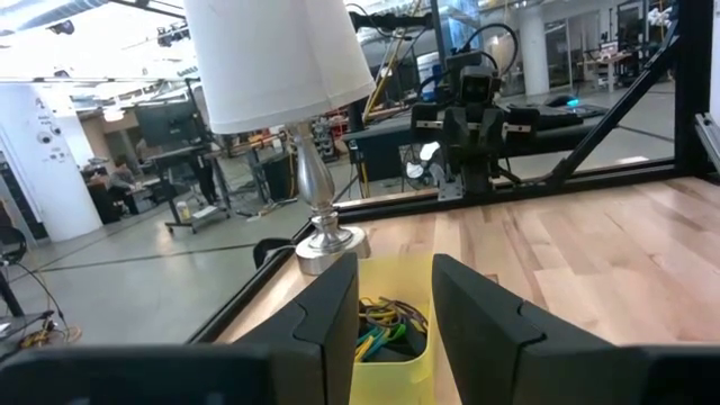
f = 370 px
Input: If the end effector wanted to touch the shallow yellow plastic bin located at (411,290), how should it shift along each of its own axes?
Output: right by 1.4 in, down by 5.7 in, forward by 8.3 in
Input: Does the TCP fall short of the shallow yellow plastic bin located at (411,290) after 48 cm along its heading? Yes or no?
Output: no
